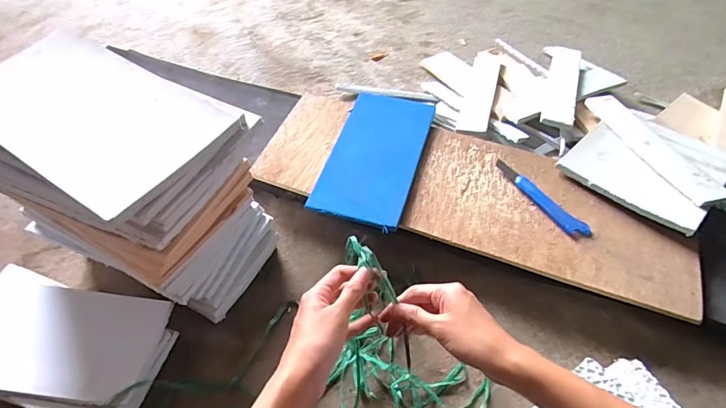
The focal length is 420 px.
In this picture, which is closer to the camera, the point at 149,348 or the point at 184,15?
the point at 149,348

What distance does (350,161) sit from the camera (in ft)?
2.334

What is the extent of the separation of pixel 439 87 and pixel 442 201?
1.164 feet

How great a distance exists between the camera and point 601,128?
29.58 inches

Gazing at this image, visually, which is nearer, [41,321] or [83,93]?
[83,93]

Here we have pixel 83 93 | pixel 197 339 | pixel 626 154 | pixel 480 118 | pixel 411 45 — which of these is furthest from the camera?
pixel 411 45

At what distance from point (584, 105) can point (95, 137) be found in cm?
79.8

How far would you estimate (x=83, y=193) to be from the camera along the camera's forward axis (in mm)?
358

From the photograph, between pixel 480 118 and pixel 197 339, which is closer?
pixel 197 339

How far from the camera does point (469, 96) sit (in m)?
0.858

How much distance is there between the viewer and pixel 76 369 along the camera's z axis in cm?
51.6

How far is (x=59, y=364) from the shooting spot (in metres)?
0.520

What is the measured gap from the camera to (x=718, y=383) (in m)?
0.564

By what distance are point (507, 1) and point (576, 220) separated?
2.468 ft

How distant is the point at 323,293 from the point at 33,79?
1.277ft

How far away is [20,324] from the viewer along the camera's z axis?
1.799 ft

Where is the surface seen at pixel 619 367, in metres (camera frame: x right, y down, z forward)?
(0.310, 0.197, 0.501)

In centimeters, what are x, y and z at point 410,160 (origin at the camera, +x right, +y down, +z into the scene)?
(8.1, -7.4, 70.4)

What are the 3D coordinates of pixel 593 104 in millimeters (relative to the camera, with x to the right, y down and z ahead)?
(439, -189, 790)

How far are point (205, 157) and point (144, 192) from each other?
64mm

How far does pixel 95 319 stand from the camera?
55.0 cm

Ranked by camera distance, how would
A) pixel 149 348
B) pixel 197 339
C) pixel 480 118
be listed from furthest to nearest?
pixel 480 118, pixel 197 339, pixel 149 348

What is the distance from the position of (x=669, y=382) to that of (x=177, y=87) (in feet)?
2.352
